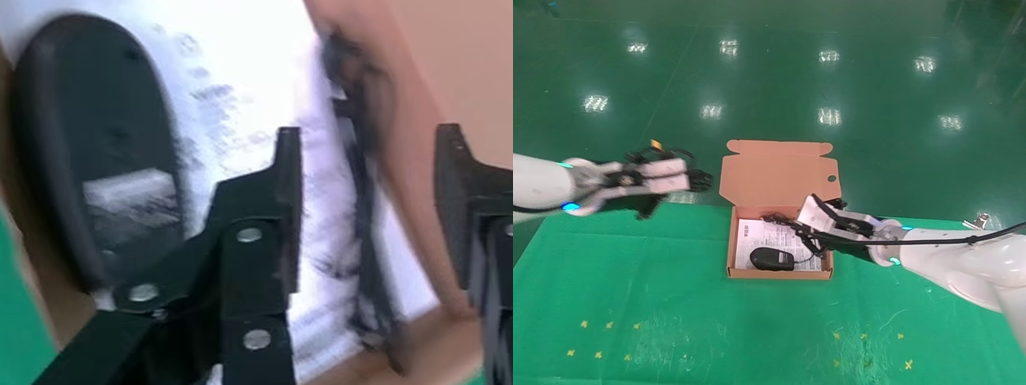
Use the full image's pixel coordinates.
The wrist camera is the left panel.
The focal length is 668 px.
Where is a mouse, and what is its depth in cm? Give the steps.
Pixel: (98, 141)
Endpoints: (27, 182), (175, 129)
Apparent size = √((175 − 27)² + (182 − 129)²) = 157 px
Real size ≈ 6.0 cm
Depth = focal length × real size ÷ apparent size = 668 × 6.0 ÷ 157 = 25.5 cm
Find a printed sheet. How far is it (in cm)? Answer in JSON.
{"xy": [216, 42], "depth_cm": 32.3}
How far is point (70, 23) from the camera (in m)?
0.26
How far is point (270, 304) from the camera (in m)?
0.10
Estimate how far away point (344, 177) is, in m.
0.33
